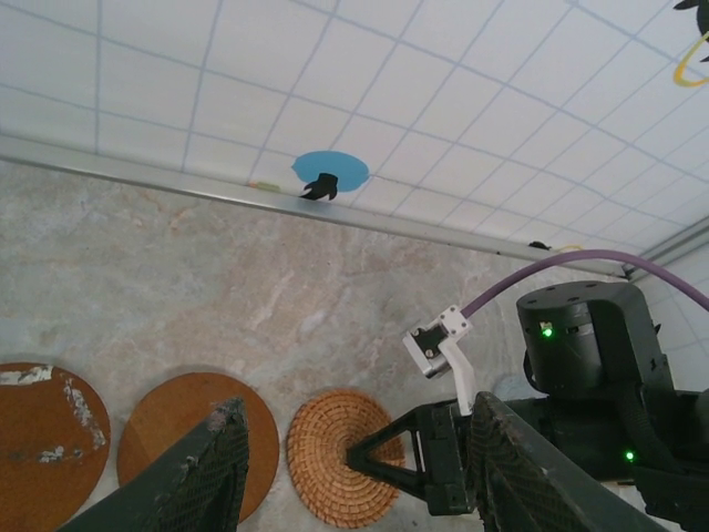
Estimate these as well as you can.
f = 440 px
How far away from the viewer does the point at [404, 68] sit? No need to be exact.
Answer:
About 15 inches.
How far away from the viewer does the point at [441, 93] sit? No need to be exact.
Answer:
About 17 inches.
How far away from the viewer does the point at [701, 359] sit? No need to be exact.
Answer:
About 28 inches.
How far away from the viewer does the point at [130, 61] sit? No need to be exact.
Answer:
About 14 inches.
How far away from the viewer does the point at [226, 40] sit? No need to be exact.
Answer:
About 14 inches.
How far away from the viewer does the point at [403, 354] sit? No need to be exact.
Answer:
About 17 inches.
